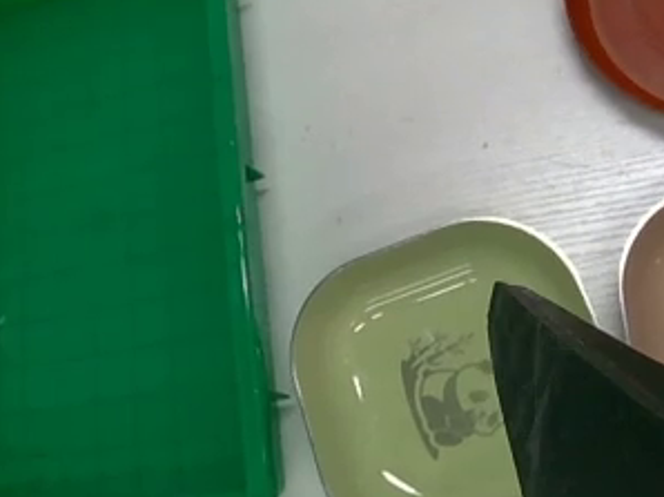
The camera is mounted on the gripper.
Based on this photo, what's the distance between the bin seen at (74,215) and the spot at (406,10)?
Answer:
0.235 metres
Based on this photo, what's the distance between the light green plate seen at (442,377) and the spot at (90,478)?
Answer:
0.204 metres
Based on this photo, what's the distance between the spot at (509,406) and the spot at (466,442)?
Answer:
0.300 metres
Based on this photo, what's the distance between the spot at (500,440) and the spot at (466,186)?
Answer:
0.129 metres
